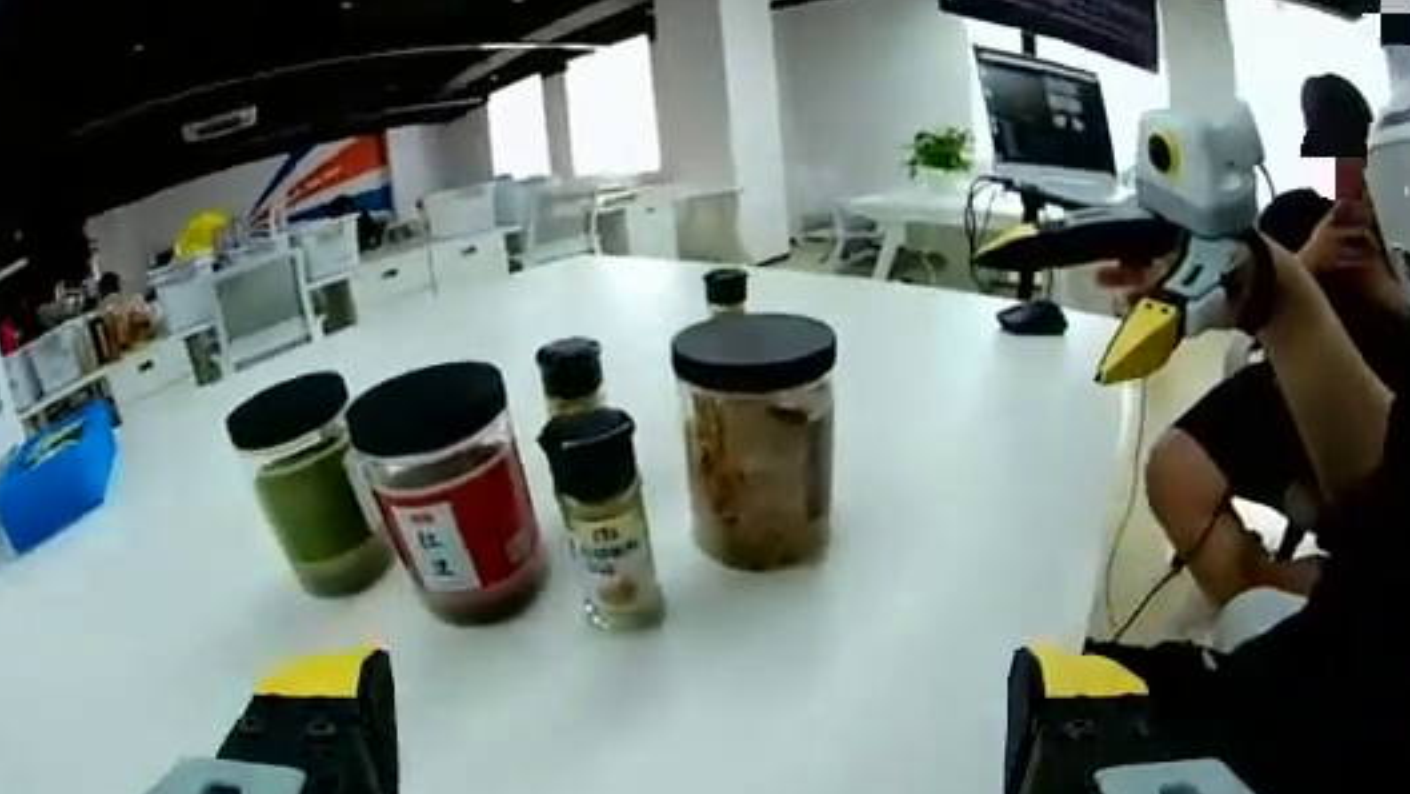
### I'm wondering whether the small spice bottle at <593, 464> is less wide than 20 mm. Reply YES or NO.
NO.

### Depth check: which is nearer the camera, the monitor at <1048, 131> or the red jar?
The red jar.

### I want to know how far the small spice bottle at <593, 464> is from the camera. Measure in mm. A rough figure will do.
227 mm.

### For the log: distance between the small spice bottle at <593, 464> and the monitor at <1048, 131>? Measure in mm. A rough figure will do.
1006 mm.

